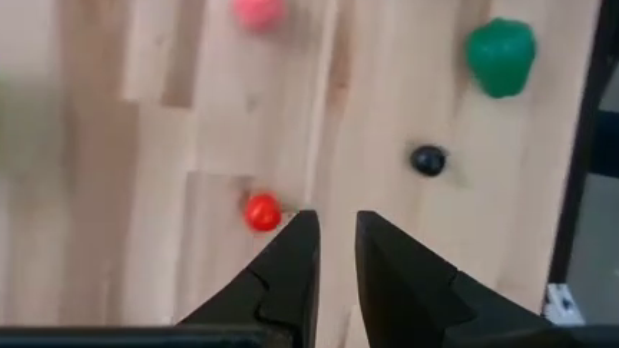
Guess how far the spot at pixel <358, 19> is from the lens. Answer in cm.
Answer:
About 32.4 cm.
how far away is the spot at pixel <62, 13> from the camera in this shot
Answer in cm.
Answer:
About 26.6 cm.
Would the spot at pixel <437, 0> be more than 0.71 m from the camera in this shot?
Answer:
No.
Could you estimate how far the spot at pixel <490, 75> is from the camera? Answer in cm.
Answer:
About 32.7 cm.
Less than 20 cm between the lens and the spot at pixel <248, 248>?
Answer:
No.
